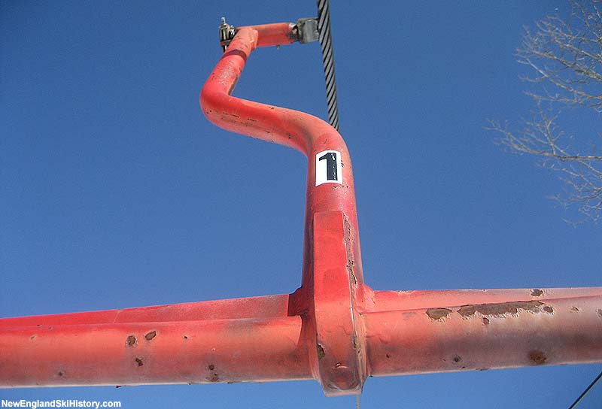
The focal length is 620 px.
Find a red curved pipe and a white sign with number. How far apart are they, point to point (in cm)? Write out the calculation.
Red curved pipe: at (323, 213), depth ≈ 83.5 cm
White sign with number: at (328, 168), depth ≈ 105.3 cm
Offset in the image plane ≈ 7.5 cm
Depth offset = 105.3 - 83.5 = 21.8 cm
Total distance = sqrt(offset in the image plane^2 + depth offset^2) = sqrt(7.5^2 + 21.8^2) = 23.1 cm
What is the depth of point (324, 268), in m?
0.75
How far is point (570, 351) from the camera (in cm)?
65.0
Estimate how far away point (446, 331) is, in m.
0.67
